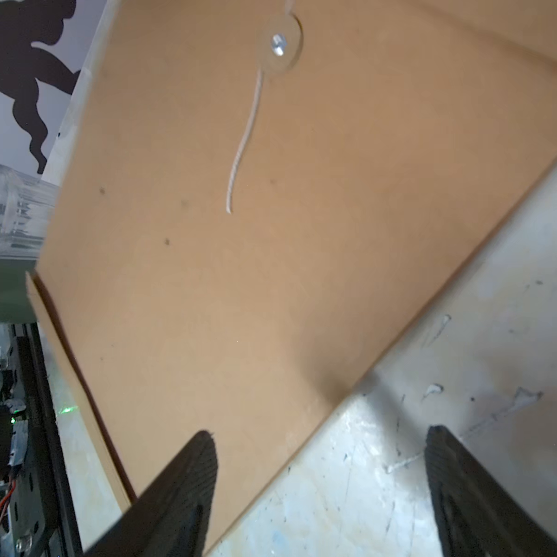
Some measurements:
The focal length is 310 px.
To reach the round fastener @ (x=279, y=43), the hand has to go left.
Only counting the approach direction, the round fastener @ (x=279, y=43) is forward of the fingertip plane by 13.1 cm.
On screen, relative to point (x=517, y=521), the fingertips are higher.
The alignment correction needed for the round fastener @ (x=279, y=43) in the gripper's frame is 2.2 cm left and 11.3 cm up.
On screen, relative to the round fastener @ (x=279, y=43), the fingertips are lower.
